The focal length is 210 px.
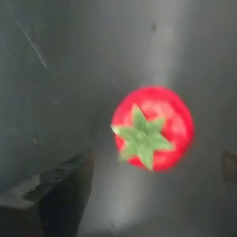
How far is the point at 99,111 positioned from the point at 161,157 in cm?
8.6

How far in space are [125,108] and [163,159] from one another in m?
0.049

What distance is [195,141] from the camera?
0.721 ft

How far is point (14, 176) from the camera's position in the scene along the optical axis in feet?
0.772

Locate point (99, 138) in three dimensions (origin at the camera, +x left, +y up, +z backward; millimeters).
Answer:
(20, -21, -225)

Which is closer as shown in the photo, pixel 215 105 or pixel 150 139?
pixel 150 139

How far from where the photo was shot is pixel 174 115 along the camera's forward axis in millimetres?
158

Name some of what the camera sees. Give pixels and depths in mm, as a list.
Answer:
- tomato (152,127): 152 mm

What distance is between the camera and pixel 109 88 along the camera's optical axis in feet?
0.711

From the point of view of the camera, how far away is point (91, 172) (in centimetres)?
10.1

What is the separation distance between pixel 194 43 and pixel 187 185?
0.495 feet

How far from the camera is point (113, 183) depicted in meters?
0.231

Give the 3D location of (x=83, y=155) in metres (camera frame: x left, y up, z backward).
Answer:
(0.015, -0.017, -0.097)

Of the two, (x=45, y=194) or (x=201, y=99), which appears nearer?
(x=45, y=194)

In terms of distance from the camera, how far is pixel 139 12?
0.672 ft

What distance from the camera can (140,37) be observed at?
208 millimetres

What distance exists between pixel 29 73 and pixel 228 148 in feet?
0.719
